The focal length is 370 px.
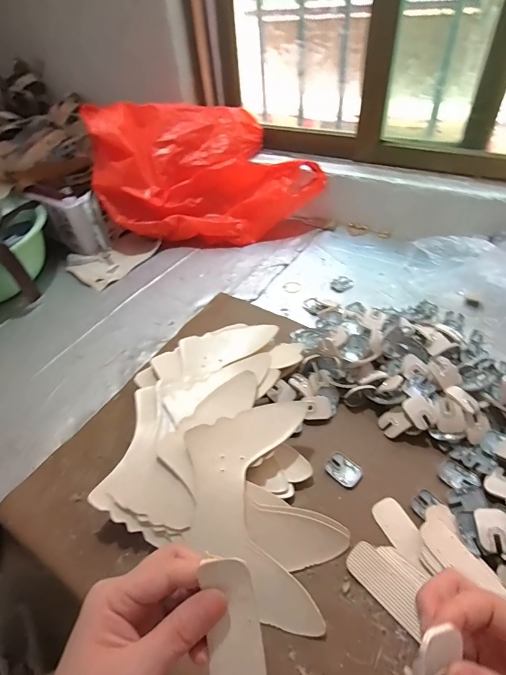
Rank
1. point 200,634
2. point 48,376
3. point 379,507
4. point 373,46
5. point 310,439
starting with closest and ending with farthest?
point 200,634 → point 379,507 → point 310,439 → point 48,376 → point 373,46

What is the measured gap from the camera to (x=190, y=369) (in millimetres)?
502

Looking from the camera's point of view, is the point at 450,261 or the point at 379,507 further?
the point at 450,261

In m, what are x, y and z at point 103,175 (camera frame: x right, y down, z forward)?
(-0.299, -0.323, 0.733)

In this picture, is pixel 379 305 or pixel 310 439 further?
pixel 379 305

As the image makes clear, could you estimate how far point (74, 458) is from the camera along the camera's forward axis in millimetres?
470

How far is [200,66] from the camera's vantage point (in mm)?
883

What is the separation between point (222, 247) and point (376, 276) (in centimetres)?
33.8

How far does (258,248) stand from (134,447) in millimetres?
520

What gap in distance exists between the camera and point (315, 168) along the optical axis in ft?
2.556

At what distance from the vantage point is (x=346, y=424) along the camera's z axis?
1.564 ft

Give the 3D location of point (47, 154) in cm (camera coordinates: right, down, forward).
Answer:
(-50.4, -44.7, 89.9)

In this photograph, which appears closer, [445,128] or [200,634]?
[200,634]

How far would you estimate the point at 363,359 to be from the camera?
19.39 inches

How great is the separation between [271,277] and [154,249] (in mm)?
285

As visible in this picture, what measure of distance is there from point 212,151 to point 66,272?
0.420 metres

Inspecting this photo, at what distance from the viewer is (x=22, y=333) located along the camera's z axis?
2.206ft

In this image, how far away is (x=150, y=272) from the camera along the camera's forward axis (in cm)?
76.4

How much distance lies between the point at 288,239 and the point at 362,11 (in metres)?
0.456

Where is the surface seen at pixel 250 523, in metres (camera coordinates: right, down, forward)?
(-0.002, 0.189, 0.374)

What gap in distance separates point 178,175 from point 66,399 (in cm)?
55.1

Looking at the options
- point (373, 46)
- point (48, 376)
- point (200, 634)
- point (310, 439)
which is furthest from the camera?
point (373, 46)

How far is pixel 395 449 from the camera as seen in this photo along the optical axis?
1.469 feet
